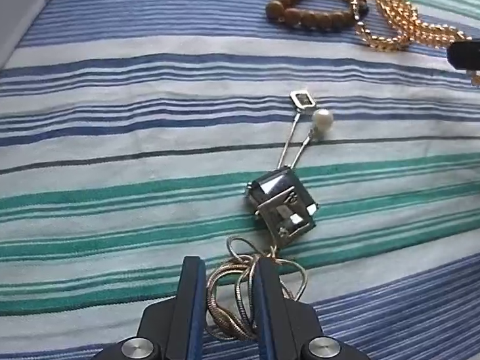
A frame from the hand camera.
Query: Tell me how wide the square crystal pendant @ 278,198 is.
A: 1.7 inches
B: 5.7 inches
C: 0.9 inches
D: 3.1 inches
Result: C
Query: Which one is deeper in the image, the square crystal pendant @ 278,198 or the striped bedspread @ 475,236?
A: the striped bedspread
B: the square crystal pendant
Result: A
